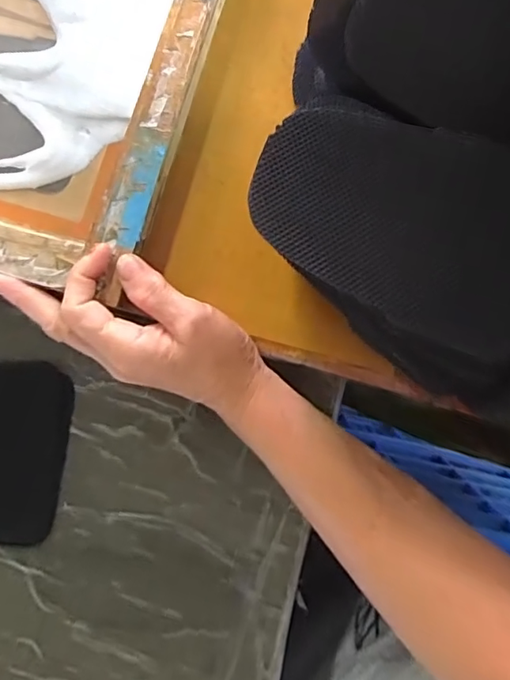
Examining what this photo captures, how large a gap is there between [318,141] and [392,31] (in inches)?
3.00

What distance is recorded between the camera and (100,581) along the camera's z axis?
41.1 centimetres

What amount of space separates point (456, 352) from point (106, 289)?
19.4cm

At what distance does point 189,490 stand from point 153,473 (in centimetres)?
2.6

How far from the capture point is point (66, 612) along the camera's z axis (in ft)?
1.361

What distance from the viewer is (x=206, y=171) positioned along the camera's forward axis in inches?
13.24

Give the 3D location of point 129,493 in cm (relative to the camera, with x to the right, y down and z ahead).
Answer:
(-8.5, 8.5, 40.4)

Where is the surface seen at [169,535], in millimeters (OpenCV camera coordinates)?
(-56, 108, 404)

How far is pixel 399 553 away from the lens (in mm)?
326

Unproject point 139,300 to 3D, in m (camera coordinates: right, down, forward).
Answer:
(-0.066, -0.031, 0.305)

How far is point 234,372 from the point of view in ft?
1.052

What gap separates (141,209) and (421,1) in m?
0.203

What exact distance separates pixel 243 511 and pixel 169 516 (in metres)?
0.049

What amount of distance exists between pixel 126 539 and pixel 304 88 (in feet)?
1.058

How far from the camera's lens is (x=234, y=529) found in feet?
1.330

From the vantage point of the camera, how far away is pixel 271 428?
0.335m

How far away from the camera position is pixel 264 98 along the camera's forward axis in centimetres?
32.6

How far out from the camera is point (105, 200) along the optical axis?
306mm
